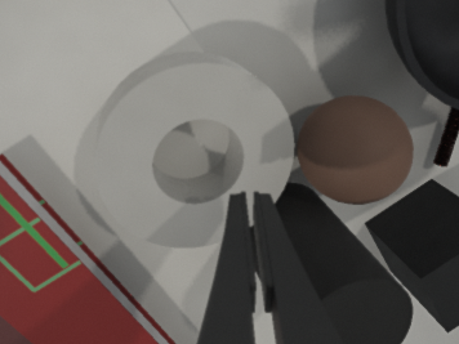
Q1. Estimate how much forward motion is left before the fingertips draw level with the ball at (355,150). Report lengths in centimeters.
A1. 1.3 centimeters

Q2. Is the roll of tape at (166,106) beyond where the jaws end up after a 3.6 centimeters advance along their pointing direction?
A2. nope

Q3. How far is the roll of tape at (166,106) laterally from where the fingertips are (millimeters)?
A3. 26 millimeters to the left

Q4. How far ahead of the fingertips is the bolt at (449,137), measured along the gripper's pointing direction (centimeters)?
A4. 5.4 centimeters

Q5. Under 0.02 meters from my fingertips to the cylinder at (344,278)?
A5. nope

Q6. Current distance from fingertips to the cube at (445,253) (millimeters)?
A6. 90 millimeters

